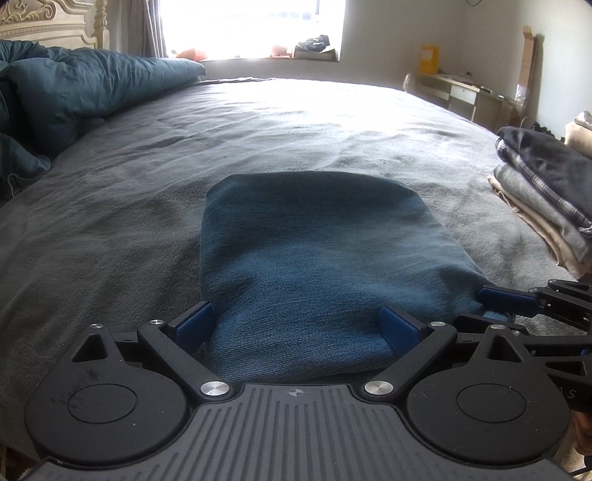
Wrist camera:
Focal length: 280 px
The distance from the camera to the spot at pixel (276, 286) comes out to 147 mm.
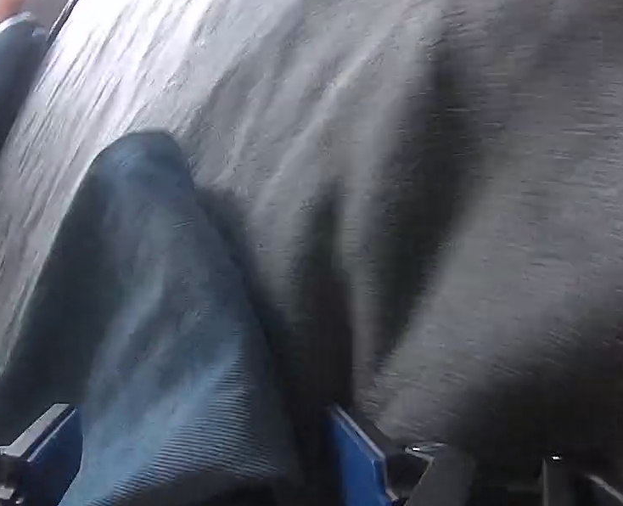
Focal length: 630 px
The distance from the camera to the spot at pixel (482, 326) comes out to 109 mm.
